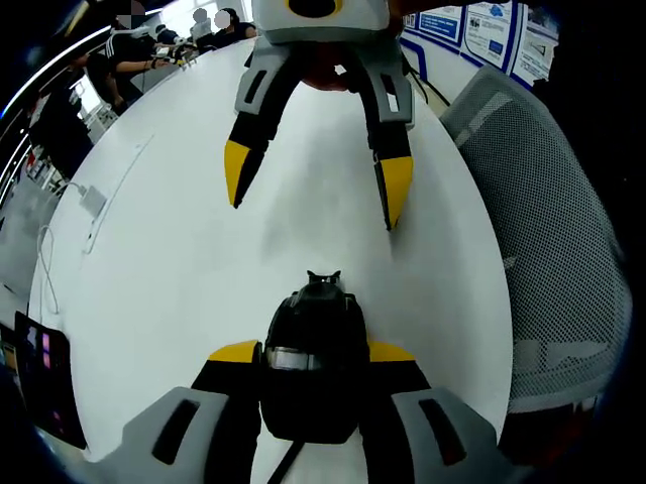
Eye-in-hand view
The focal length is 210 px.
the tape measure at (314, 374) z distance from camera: 7.0 cm
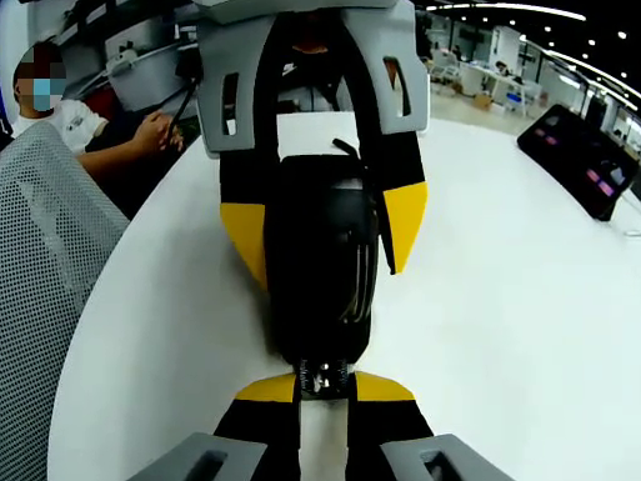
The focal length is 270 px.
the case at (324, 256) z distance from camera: 9.5 cm
